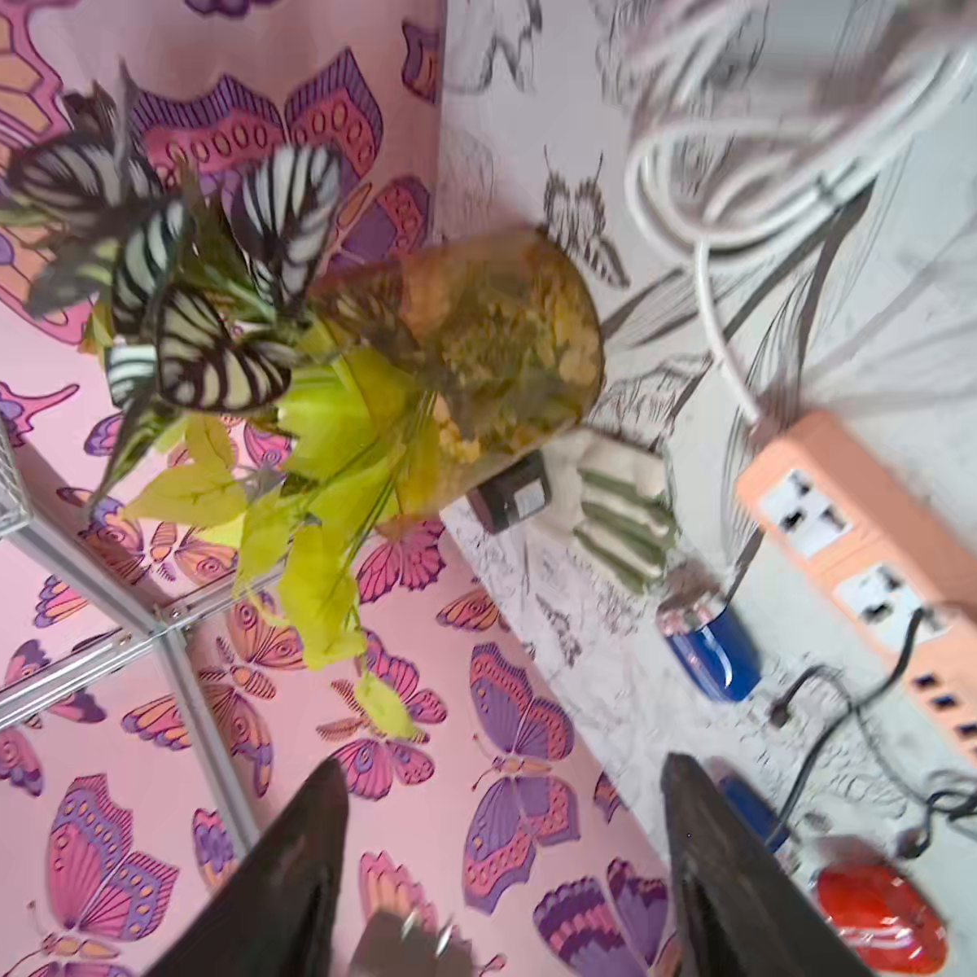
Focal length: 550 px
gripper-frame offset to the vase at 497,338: 6 mm left, 11 mm up and 267 mm forward
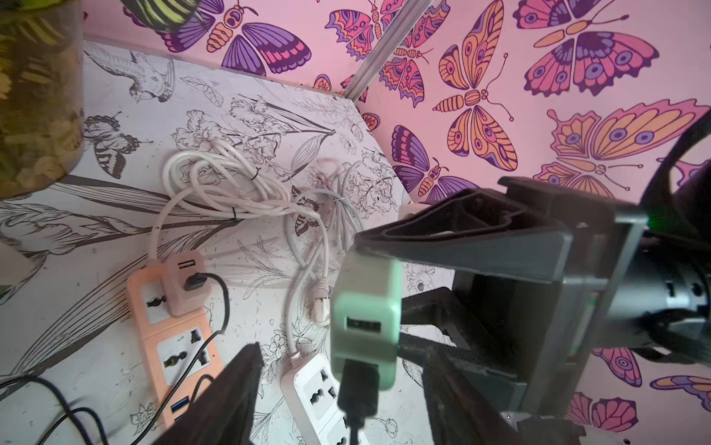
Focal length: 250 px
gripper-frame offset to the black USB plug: 5 mm right, 7 mm down and 6 mm back
